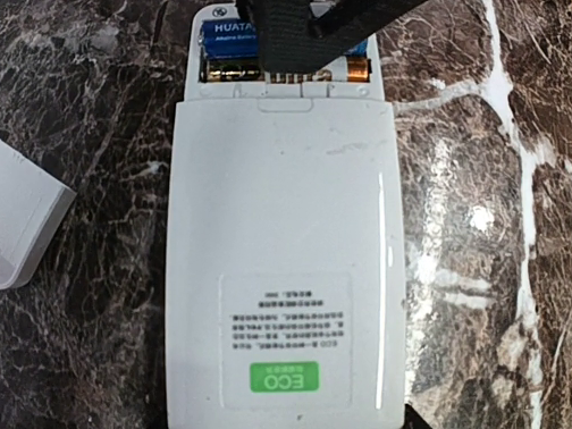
Is the battery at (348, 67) left of the claw?
(1) No
(2) Yes
-> 1
If the battery at (348, 67) had to go to where the green label at (278, 378) is, what would the move be in the camera's left/right, up/down and forward/back directions?
(1) left: 2 cm, up: 7 cm and back: 1 cm
(2) left: 2 cm, down: 7 cm and back: 1 cm
-> 2
